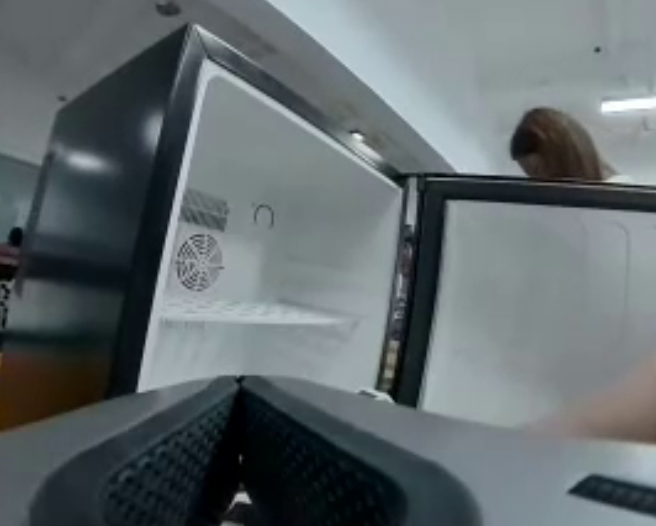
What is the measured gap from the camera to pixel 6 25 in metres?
2.171

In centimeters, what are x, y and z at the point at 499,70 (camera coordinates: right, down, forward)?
(192.8, -197.1, 363.4)

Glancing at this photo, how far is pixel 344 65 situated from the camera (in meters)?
1.811

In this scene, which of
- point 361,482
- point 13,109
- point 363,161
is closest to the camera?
point 361,482

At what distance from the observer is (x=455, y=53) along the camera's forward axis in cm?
324.7

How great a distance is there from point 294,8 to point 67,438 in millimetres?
1848

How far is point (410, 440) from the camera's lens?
7.9 cm

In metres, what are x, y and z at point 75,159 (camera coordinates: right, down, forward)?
(-0.258, -0.102, 0.315)

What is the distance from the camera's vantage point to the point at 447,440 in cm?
7.9

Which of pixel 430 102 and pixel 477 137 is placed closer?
pixel 430 102

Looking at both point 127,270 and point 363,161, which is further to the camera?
point 363,161

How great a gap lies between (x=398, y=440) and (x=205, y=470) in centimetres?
5.1

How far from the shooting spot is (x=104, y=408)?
3.25 inches

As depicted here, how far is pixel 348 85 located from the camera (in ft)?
6.586

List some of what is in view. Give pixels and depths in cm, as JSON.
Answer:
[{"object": "open fridge", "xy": [270, 228], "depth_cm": 62.6}]

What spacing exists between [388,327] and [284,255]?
21.1 cm

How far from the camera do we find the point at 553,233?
1.560ft

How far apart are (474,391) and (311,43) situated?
1.679 metres
